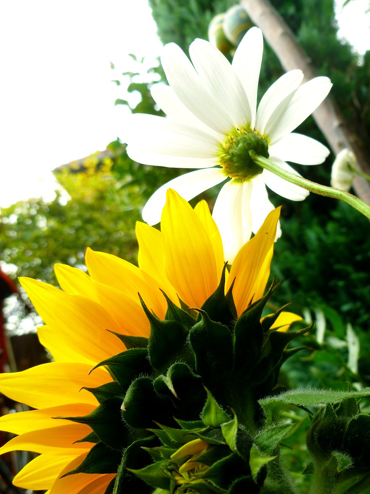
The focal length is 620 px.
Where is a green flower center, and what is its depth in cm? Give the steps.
Position in the image: (243, 154)
Edges: (232, 178), (253, 130)
Span in pixels = √((253 − 232)² + (178 − 130)²) = 52 px
Actual span ≈ 2.1 cm
Distance from the camera = focal length × actual span ÷ span in pixels = 620 × 2.1 ÷ 52 = 25.0 cm
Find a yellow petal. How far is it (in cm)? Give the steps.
Position in the image: (187, 252)
Edges: (169, 188), (201, 305)
Span in pixels = √((201 − 169)² + (305 − 188)²) = 121 px
Actual span ≈ 4.5 cm
Distance from the camera = focal length × actual span ÷ span in pixels = 620 × 4.5 ÷ 121 = 23.1 cm
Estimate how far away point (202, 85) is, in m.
0.24
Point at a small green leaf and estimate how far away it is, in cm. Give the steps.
Position in the image: (128, 365)
Edges: (90, 371), (148, 361)
Span in pixels = √((148 − 90)² + (371 − 361)²) = 59 px
Actual span ≈ 2.1 cm
Distance from the camera = focal length × actual span ÷ span in pixels = 620 × 2.1 ÷ 59 = 22.1 cm
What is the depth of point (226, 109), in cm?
24.5
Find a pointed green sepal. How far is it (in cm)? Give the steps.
Position in the image: (165, 342)
Edges: (140, 297), (174, 362)
Span in pixels = √((174 − 140)² + (362 − 297)²) = 73 px
Actual span ≈ 2.5 cm
Distance from the camera = focal length × actual span ÷ span in pixels = 620 × 2.5 ÷ 73 = 21.2 cm
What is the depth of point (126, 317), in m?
0.23
